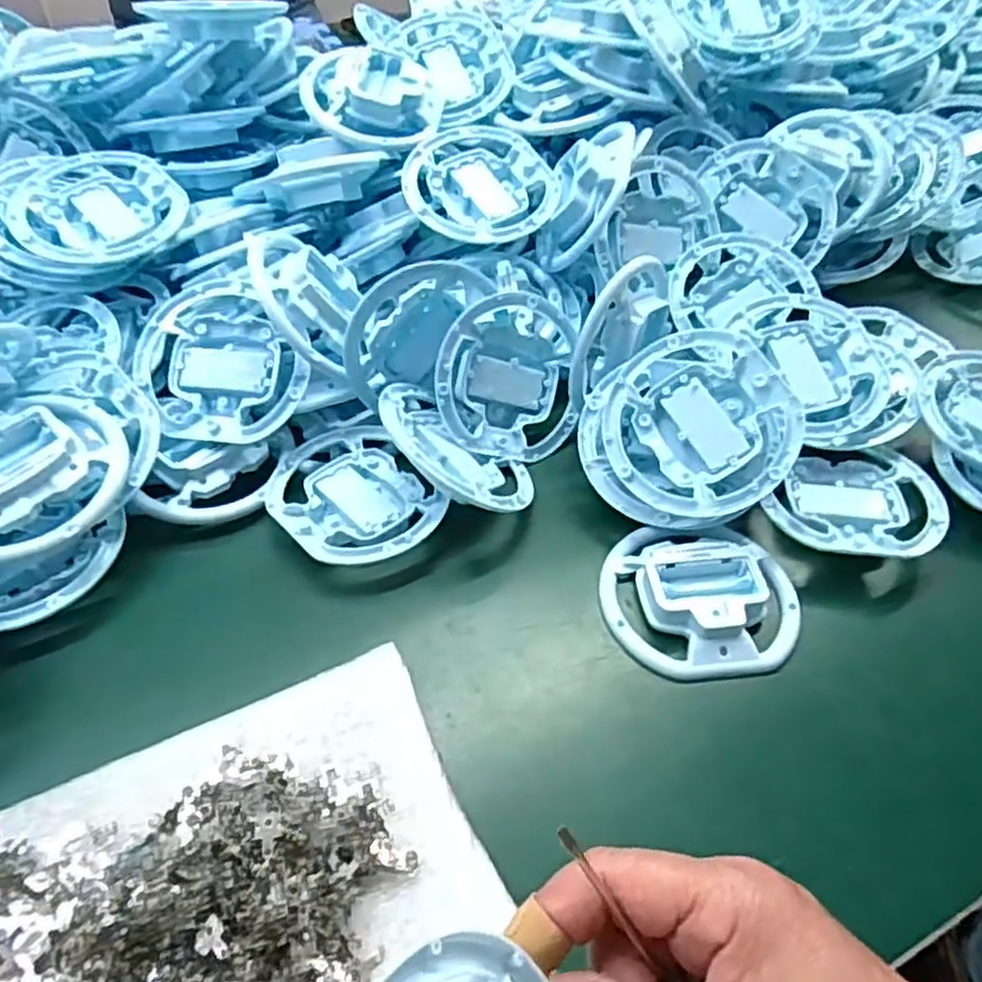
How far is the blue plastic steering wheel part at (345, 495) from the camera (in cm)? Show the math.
Endpoints: (299, 446), (401, 554)
Actual span ≈ 8.7 cm
Span in the image = √((401 - 299)² + (554 - 446)²) = 149 px
Focal length ≈ 740 px
Depth = focal length · actual span / span in the image = 740 · 8.7 / 149 = 43.2 cm
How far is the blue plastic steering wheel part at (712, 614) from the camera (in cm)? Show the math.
Endpoints: (598, 603), (800, 603)
Actual span ≈ 10.7 cm
Span in the image = 800 - 598 = 202 px
Depth = focal length · actual span / span in the image = 740 · 10.7 / 202 = 39.2 cm
